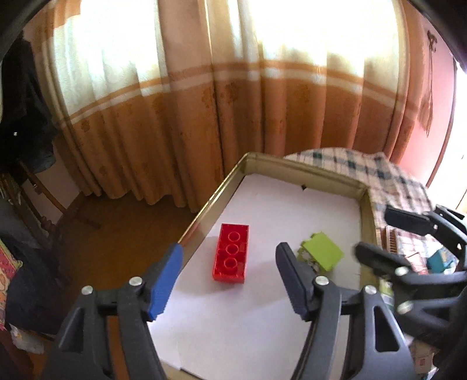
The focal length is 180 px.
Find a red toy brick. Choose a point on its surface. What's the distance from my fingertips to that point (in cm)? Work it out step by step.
Where the fingertips would meet: at (228, 246), depth ≈ 13.1 cm
Red toy brick: at (229, 268), depth ≈ 15.9 cm
Forward = object depth - fingertip depth = 15.9 - 13.1 = 2.8 cm
Right of the fingertips ≈ 0.1 cm
Down from the fingertips ≈ 2.9 cm
Straight-line distance = √(forward² + right² + down²) = √(2.8² + 0.1² + 2.9²) = 4.0 cm
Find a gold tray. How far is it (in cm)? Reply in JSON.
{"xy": [292, 172], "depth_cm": 25.8}
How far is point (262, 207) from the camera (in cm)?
24.3
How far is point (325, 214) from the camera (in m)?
0.224
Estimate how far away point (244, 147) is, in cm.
70.2
